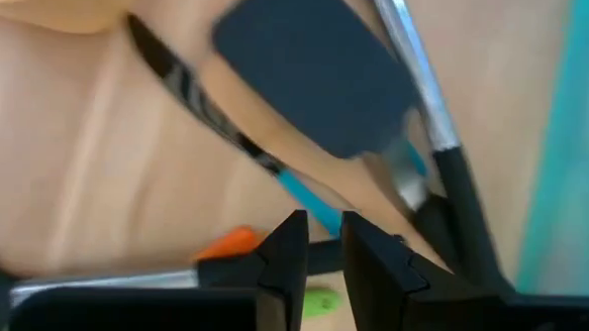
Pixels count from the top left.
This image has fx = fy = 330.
When you look at this photo, can you tell me which of the two, the surface at (398, 307) or the black spatula at (313, 69), is positioned farther away from the camera that took it?
Options: the surface at (398, 307) | the black spatula at (313, 69)
the black spatula at (313, 69)
For my depth test, please say which of the surface at (240, 279) and the surface at (275, 75) is the farther object.
Options: the surface at (240, 279) | the surface at (275, 75)
the surface at (275, 75)
camera to the surface at (219, 52) distance pls
Options: 14.8 inches | 29.3 inches | 7.5 inches | 3.8 inches
7.5 inches
Distance of the surface at (456, 110) from the lens?
Options: 8.7 inches | 4.4 inches | 17.0 inches
8.7 inches
Camera distance of the surface at (277, 147)?
Options: 5.5 inches | 2.5 inches | 8.2 inches | 3.7 inches
8.2 inches
So how far away from us is the surface at (117, 246) in this picture?
Options: 8.0 inches | 4.2 inches
8.0 inches
